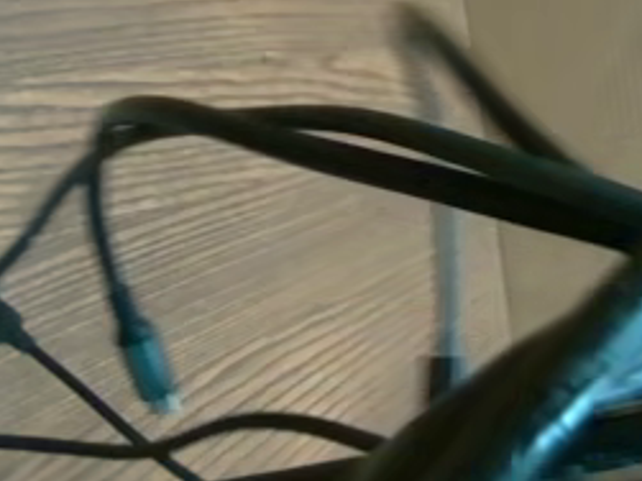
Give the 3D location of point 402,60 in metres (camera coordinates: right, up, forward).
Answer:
(0.065, 0.145, 0.681)

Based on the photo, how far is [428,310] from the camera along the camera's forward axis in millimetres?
687

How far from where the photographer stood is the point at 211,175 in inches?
18.63

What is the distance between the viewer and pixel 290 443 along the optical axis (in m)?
0.519

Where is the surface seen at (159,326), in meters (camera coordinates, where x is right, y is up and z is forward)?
(-0.085, -0.045, 0.431)

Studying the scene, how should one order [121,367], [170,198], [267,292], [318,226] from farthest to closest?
[318,226], [267,292], [170,198], [121,367]

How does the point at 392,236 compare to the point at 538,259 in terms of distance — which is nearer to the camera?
the point at 392,236

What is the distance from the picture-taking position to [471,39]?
79.3 centimetres

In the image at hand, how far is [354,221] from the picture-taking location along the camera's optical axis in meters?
0.600

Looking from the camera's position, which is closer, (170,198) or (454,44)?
(170,198)

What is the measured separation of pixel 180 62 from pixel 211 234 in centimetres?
9.6

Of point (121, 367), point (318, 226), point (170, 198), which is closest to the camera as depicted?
point (121, 367)

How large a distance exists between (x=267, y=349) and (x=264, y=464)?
6.9 centimetres

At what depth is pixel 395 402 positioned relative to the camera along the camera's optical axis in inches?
24.87

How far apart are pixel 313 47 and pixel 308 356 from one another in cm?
21.0

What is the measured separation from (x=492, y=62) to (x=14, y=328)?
0.559 m

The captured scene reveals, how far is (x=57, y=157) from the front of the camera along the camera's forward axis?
382mm

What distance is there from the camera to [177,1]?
1.512ft

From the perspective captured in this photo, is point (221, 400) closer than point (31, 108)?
No

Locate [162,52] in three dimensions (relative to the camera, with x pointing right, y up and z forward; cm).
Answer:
(-8.6, 10.1, 44.8)

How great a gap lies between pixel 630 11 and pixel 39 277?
558 millimetres

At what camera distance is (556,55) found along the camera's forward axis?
29.73 inches

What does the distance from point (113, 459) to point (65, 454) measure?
0.030 m
